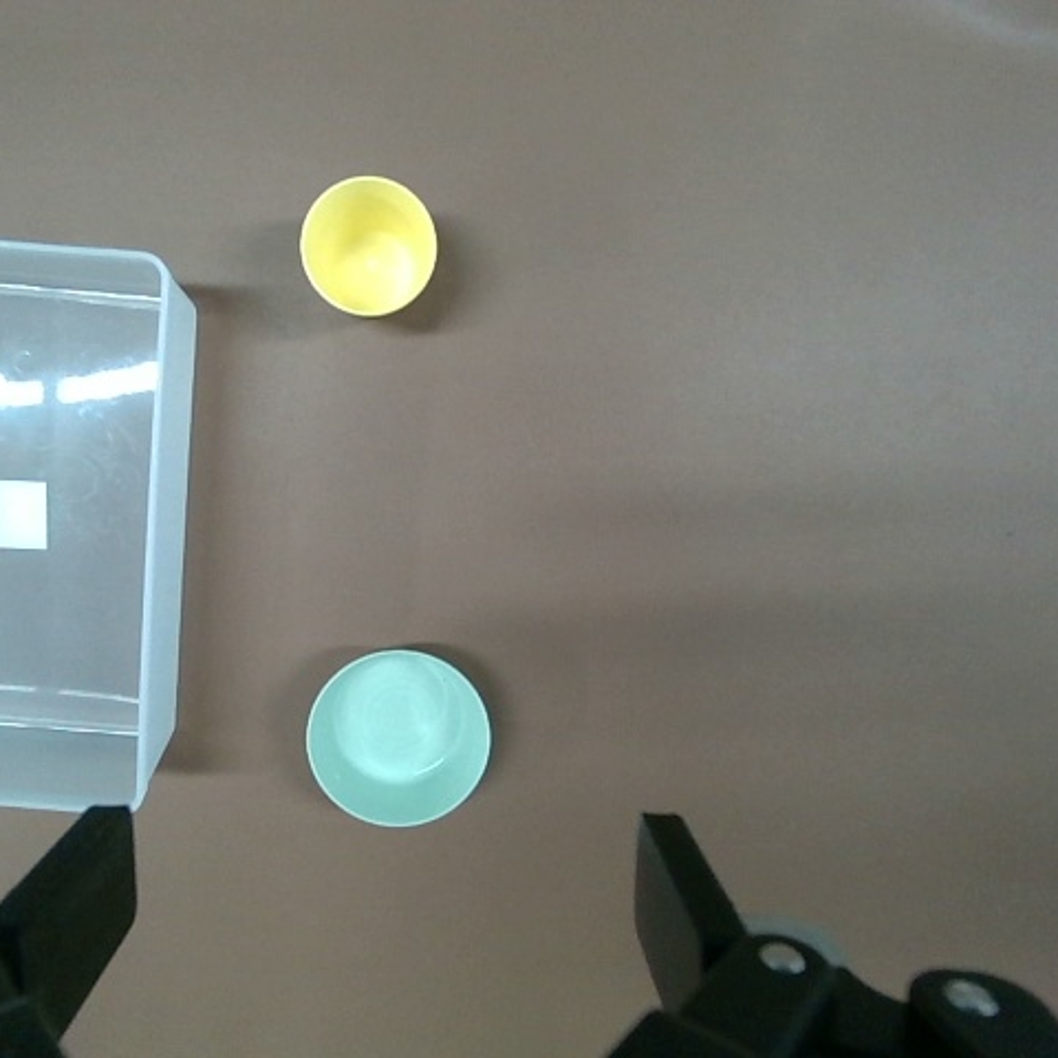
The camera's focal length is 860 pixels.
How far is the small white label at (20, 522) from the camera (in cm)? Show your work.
Actual span ≈ 4.5 cm
Edges: (20, 481), (20, 547)
Span in the image = 547 - 481 = 66 px
Distance from the camera = focal length * actual span / span in the image = 860 * 4.5 / 66 = 58.6 cm
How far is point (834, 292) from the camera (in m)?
0.575
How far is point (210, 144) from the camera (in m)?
0.551
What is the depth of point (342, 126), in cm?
55.3
